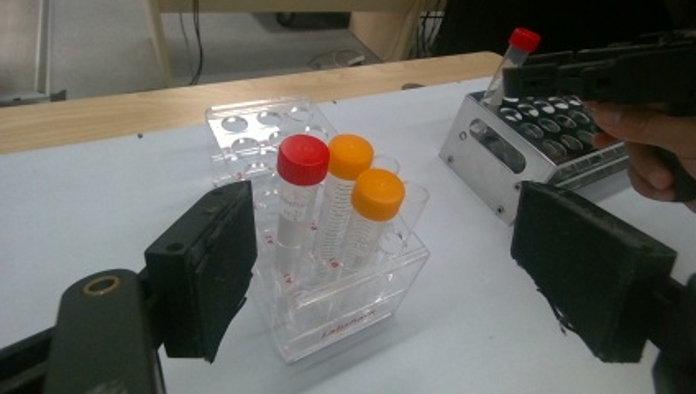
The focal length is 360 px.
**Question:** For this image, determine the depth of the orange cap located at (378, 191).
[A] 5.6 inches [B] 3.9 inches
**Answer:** A

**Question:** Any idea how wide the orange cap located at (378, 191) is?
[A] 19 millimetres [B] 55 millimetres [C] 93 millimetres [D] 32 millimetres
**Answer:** A

